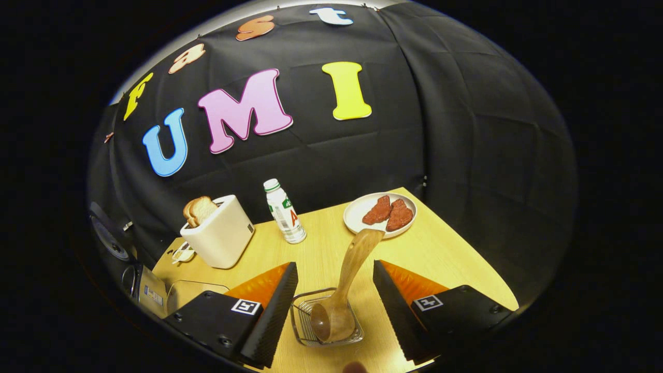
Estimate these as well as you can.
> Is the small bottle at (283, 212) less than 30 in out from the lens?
Yep
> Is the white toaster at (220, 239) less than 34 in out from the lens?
Yep
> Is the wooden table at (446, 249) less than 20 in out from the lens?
Yep
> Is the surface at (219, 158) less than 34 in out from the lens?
Yep
